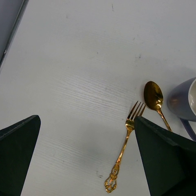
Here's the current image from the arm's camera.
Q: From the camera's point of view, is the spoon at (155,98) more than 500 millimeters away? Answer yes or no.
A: No
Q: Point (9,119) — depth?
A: 34.3 centimeters
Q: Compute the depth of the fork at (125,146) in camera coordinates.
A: 34.1 centimeters
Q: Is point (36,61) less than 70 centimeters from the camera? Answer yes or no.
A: Yes
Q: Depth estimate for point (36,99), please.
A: 34.9 centimeters
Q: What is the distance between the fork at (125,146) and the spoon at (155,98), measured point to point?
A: 11.9 centimeters
